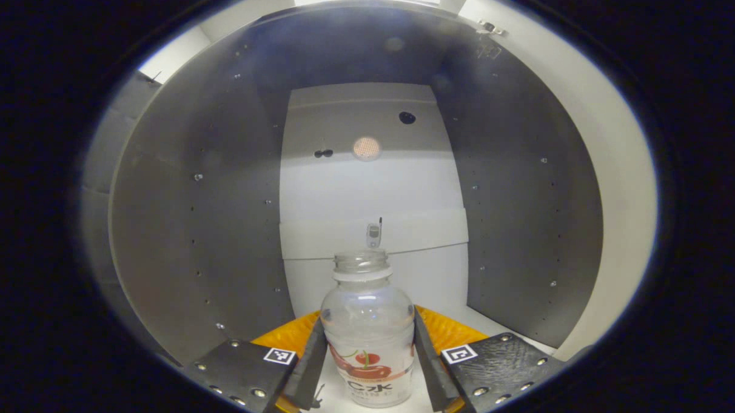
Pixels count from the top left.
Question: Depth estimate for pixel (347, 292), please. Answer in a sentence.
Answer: Pixel (347, 292) is at a depth of 10.0 centimetres.

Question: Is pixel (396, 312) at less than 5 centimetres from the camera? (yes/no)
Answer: no

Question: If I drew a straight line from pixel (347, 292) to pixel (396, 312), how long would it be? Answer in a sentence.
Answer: The direct distance between pixel (347, 292) and pixel (396, 312) works out to 3.2 centimetres.

